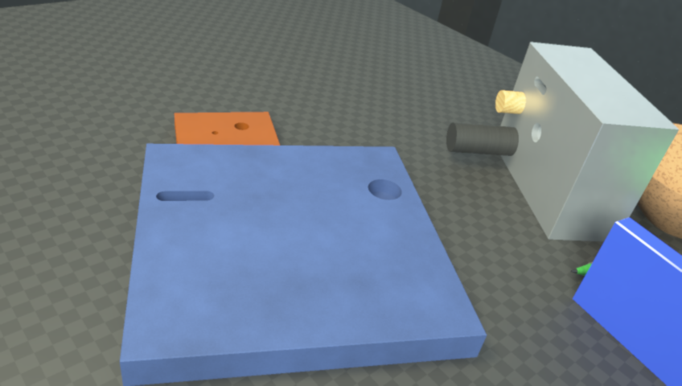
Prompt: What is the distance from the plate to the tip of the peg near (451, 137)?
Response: approx. 6.2 cm

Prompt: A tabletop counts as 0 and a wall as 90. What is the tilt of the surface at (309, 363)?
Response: approx. 90 degrees

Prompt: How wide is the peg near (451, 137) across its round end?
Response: approx. 2.8 cm

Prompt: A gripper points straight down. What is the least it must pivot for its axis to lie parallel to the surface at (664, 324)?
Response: approx. 0 degrees

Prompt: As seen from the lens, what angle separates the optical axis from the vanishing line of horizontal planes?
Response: approx. 36 degrees

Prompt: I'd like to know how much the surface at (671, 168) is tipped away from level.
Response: approx. 49 degrees

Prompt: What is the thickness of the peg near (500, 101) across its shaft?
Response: approx. 2.1 cm

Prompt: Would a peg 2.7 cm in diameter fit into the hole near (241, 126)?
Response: no

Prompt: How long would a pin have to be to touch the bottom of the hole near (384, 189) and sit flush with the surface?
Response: approx. 1.3 cm

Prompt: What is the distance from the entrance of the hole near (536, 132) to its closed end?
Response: approx. 0.6 cm

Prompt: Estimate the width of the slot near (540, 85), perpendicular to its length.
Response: approx. 0.8 cm

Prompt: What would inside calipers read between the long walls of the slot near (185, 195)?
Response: approx. 1.2 cm

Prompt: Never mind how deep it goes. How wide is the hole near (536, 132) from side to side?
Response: approx. 1.7 cm

